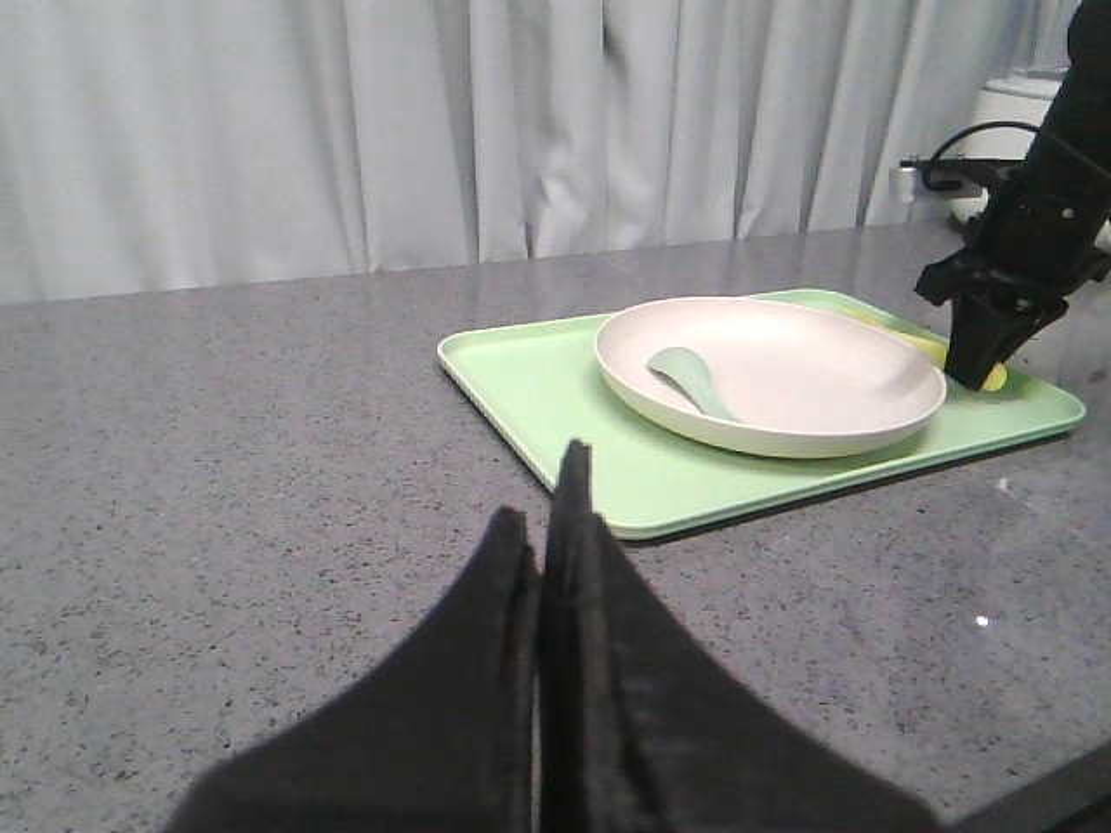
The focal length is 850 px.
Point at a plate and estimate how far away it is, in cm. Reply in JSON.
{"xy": [820, 382], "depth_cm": 58.6}
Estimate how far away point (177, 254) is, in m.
0.720
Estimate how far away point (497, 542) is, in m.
0.111
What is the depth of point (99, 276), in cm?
70.2
